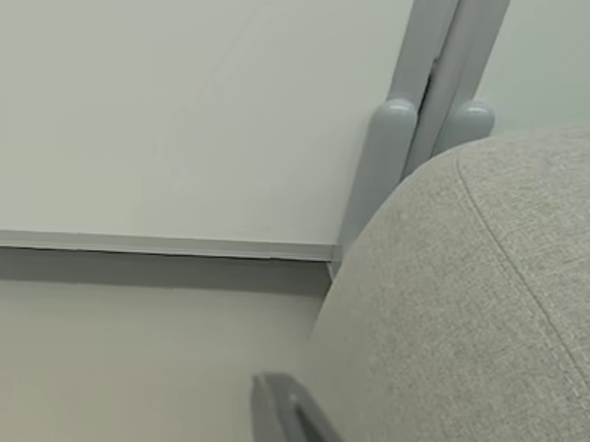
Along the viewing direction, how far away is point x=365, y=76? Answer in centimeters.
70.8 cm
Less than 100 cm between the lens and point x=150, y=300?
yes
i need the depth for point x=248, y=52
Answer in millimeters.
676 mm
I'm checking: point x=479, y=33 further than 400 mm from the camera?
yes
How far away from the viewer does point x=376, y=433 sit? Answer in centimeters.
38.5 cm
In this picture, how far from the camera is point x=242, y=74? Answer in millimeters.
685 mm
